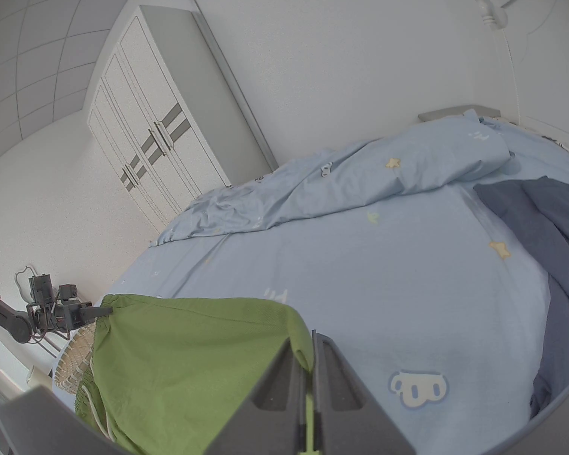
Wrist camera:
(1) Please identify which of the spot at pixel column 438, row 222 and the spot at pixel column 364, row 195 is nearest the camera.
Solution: It looks like the spot at pixel column 438, row 222 is nearer.
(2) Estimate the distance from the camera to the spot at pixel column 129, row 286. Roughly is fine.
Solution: I'd say 28 inches.
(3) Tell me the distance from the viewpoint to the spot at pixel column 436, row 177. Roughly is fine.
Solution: The spot at pixel column 436, row 177 sits about 12 inches away.
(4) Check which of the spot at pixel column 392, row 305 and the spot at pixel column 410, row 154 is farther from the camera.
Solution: I'd go with the spot at pixel column 410, row 154.
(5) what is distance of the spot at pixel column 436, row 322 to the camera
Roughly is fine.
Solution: Depth: 6 inches.
